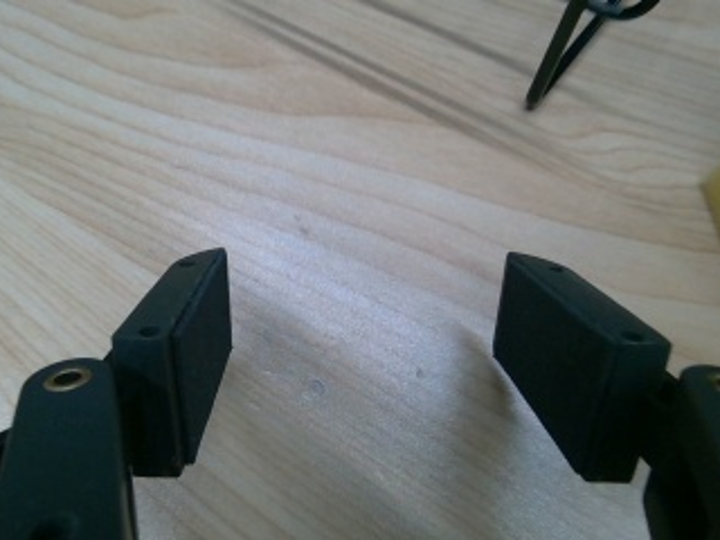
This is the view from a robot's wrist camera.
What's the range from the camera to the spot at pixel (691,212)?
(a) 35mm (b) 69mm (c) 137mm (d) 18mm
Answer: c
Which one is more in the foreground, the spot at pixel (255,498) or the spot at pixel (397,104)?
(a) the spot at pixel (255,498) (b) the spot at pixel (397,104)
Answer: a
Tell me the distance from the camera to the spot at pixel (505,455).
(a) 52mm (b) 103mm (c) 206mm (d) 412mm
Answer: b
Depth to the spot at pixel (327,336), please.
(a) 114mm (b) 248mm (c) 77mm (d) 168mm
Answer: a
